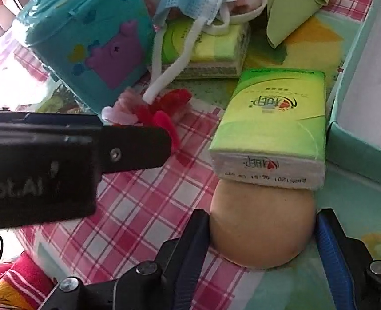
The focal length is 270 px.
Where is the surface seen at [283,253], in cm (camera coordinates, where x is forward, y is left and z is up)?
(10.3, -3.7, -4.1)

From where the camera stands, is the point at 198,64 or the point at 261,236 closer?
the point at 261,236

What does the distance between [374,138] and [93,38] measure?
0.542ft

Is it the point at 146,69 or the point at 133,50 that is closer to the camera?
the point at 133,50

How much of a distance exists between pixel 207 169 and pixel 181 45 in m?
0.079

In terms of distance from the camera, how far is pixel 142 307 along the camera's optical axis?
0.065 meters

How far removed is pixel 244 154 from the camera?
0.335 feet

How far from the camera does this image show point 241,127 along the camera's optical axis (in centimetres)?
10.8

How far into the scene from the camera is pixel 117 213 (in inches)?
5.72

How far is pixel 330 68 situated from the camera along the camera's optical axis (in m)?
0.147

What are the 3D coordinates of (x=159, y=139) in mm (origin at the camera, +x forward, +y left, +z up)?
(122, 14, 7)

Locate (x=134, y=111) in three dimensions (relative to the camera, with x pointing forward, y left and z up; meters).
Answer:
(0.150, 0.032, 0.023)

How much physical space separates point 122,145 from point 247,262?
2.73 inches

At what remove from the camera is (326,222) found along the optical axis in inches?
3.80

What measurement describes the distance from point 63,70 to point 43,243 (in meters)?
0.104

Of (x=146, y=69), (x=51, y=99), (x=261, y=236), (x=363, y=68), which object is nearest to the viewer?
(x=261, y=236)

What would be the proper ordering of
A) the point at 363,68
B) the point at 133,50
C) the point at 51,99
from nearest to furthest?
the point at 363,68 → the point at 133,50 → the point at 51,99

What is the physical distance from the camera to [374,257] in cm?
9.7

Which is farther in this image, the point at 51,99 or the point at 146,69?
the point at 51,99

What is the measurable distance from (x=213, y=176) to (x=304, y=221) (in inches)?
2.10

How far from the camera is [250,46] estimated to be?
173mm

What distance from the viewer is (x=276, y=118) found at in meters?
0.106
